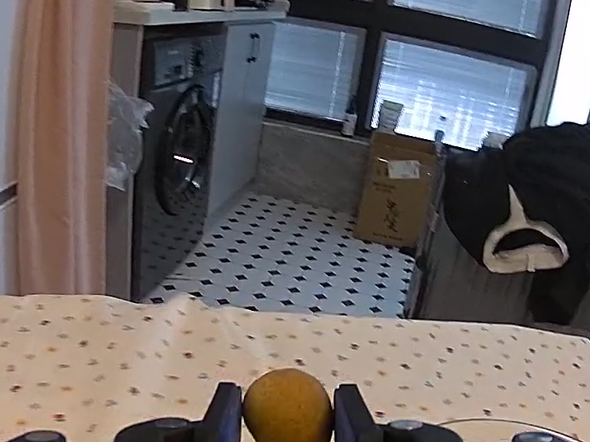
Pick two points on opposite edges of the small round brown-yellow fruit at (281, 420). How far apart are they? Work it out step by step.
True span ≈ 1.9 cm
Edge pixels: (253, 435), (328, 397)
Apparent span = √((328 − 253)² + (435 − 397)²) = 84 px
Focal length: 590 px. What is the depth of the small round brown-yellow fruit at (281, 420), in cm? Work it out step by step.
Distance = focal length × true span / apparent span = 590 × 1.9 / 84 = 13.3 cm
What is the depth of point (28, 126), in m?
1.05
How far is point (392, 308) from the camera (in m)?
2.05
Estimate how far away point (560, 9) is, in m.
2.23
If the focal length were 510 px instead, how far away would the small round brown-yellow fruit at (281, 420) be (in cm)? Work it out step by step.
Distance = focal length × true span / apparent span = 510 × 1.9 / 84 = 11.5 cm
